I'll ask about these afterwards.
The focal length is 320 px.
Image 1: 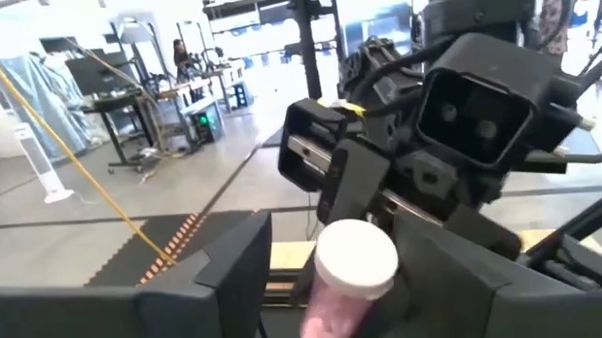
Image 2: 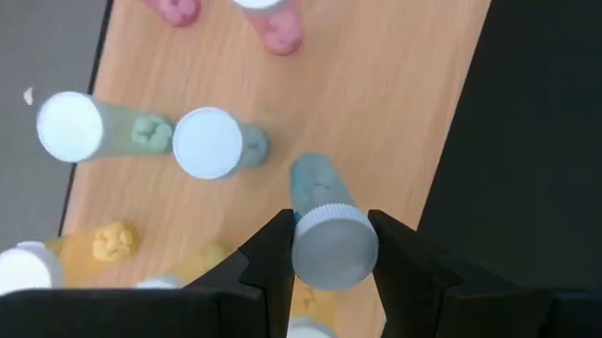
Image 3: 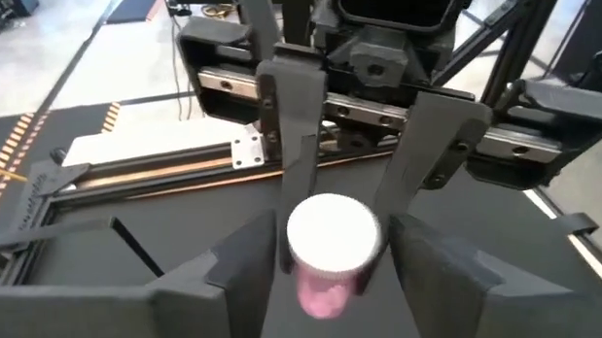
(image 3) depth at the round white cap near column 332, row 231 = 9.4 cm.
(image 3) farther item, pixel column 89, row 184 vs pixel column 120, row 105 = Pixel column 120, row 105.
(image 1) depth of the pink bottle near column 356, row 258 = 9.6 cm.
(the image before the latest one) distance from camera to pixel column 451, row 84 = 16.3 cm.
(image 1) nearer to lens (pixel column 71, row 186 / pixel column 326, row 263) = Pixel column 326, row 263.
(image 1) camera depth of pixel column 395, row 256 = 9.7 cm.
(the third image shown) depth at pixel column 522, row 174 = 15.4 cm.
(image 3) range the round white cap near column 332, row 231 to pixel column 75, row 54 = 347.6 cm.
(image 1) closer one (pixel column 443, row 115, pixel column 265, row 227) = Pixel column 265, row 227.
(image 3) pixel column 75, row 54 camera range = 276.0 cm.
